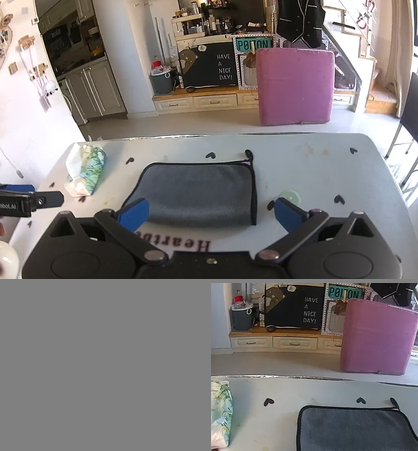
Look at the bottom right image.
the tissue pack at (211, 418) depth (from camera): 14.3 in
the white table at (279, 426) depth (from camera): 17.2 in
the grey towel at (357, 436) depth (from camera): 16.3 in
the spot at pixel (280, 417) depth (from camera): 18.2 in
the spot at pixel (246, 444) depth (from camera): 15.2 in
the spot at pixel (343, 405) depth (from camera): 20.2 in
